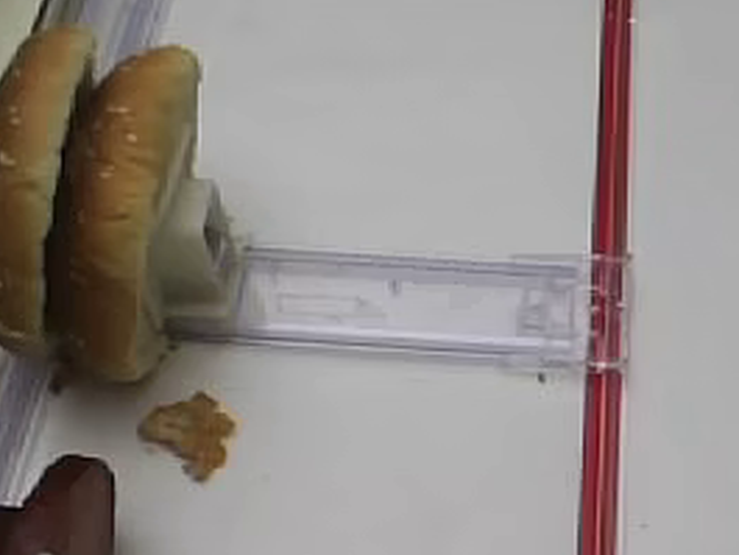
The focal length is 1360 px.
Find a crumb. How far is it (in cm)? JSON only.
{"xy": [193, 428], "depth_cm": 37.7}
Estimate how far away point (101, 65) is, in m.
0.453
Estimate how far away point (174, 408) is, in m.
0.380
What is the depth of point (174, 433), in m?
0.376
